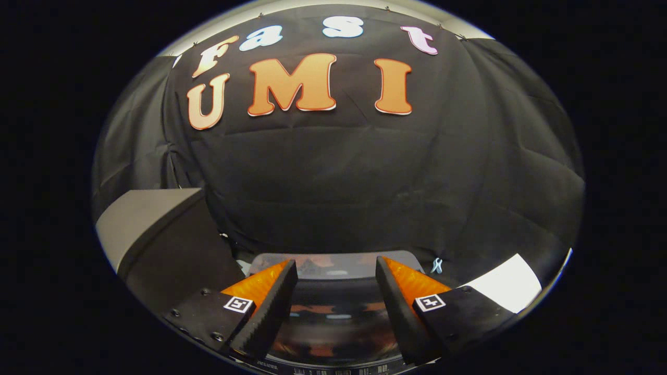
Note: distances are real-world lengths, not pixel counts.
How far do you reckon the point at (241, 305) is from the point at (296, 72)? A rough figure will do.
About 81 centimetres.
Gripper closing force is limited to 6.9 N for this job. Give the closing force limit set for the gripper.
6.9 N
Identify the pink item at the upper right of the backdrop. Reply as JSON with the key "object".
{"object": "letter t"}
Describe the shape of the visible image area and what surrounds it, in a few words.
Rounded fisheye view with black borders
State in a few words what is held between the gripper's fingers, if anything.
Nothing; the fingers are apart
